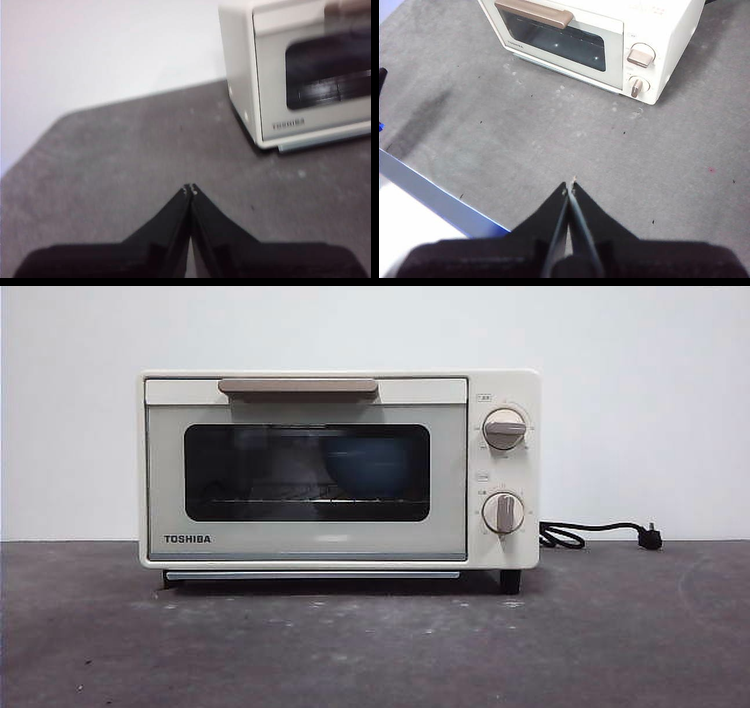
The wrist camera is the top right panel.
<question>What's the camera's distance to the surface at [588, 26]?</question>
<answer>Approximately 15.4in.</answer>
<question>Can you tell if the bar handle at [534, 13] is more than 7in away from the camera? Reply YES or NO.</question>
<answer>YES.</answer>
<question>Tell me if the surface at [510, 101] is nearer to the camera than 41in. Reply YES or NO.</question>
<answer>YES.</answer>
